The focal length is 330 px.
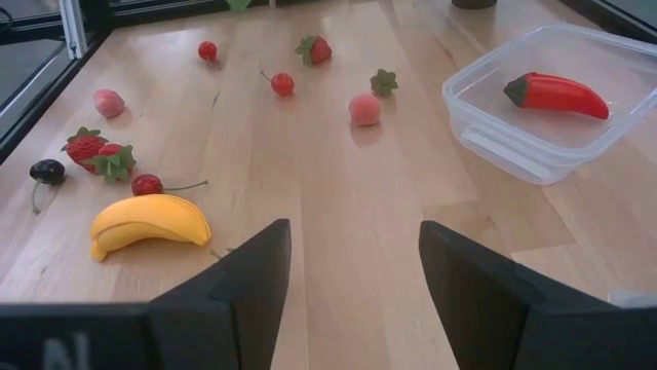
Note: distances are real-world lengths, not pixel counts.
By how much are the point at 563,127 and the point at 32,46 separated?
0.821m

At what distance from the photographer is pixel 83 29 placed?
55.5 centimetres

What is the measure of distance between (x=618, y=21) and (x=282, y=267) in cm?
52.5

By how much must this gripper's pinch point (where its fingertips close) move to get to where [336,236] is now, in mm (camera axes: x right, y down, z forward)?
(-3, 20, 140)

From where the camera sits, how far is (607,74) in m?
0.313

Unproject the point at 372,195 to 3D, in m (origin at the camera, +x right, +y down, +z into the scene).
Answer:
(0.037, 0.009, 0.271)

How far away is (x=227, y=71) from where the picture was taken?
17.47 inches

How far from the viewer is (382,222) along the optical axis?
0.253 meters

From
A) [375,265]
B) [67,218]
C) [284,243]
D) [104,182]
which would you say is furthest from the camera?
[104,182]

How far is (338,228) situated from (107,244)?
0.178 meters

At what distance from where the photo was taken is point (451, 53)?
407 mm

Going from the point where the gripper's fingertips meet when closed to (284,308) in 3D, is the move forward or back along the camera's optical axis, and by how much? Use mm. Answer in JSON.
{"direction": "forward", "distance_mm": 107}

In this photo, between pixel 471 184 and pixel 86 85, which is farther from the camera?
pixel 86 85

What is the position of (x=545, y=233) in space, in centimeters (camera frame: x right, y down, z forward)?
(15.4, 3.4, 23.1)

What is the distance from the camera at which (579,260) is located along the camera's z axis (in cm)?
21.5

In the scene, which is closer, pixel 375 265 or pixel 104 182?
pixel 375 265

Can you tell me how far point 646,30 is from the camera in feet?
1.207

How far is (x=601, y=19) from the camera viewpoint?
415 mm

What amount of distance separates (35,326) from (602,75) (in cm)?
42.5

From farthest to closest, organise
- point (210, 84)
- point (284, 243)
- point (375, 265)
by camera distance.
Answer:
point (210, 84) → point (375, 265) → point (284, 243)

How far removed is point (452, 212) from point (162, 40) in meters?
0.536

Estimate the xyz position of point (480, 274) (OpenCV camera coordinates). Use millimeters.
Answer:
(33, 20, 72)

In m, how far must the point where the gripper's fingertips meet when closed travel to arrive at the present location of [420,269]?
0.132

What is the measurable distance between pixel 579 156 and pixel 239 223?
244mm

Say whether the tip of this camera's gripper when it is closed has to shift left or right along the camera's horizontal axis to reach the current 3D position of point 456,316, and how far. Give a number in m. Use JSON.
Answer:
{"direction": "right", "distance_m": 0.022}

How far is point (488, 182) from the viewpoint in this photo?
0.877 ft

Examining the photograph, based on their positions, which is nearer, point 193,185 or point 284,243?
point 284,243
